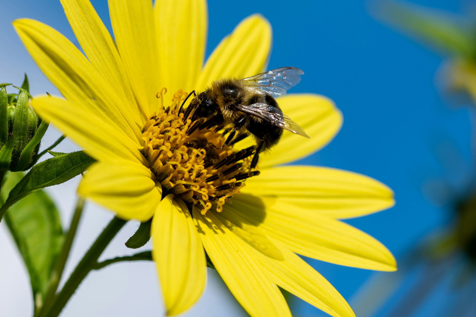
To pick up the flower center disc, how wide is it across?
1.5 cm
